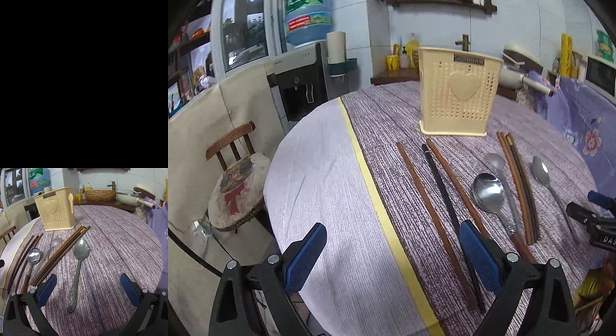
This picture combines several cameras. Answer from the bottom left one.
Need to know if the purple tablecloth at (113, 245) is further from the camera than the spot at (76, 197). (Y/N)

N

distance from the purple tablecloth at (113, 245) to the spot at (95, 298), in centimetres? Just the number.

13.7

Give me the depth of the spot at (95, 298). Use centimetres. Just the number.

10.9

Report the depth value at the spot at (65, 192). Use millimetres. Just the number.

188

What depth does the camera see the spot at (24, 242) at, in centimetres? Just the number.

26.8

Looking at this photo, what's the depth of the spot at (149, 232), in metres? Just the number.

0.229

